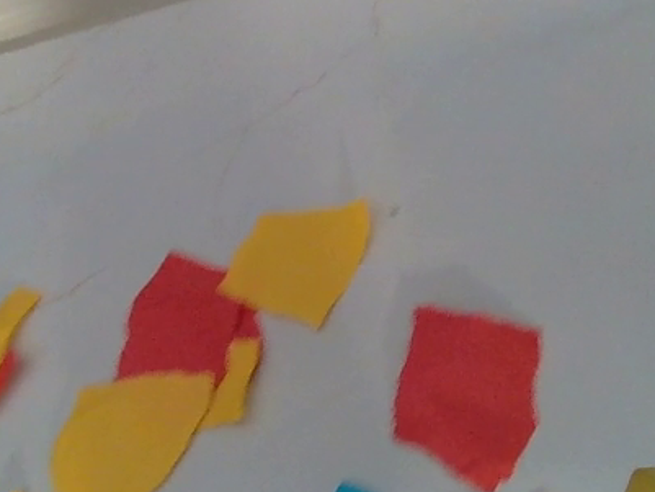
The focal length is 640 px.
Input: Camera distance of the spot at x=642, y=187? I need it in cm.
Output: Roughly 29.1 cm from the viewpoint.
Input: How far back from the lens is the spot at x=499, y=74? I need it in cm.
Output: Estimated at 34.6 cm.
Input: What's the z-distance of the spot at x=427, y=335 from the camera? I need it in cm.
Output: It's 27.3 cm away.
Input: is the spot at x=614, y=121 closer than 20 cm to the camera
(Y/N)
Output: N
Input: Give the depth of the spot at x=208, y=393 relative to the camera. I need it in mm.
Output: I'd say 279 mm.
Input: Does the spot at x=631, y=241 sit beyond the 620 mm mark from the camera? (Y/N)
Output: N
